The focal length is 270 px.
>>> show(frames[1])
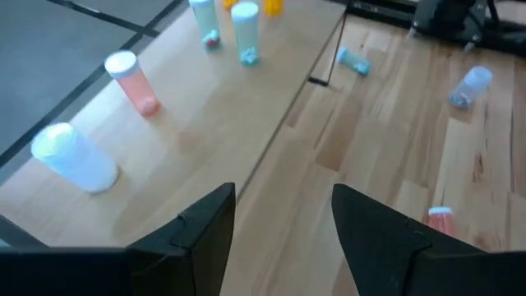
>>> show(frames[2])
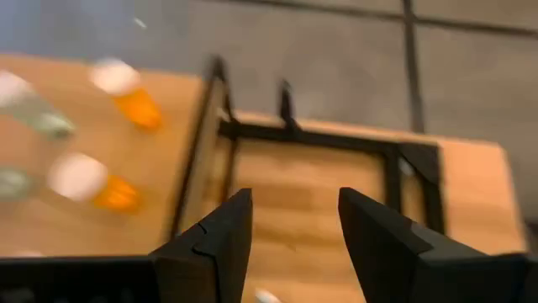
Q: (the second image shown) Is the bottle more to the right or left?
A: Left.
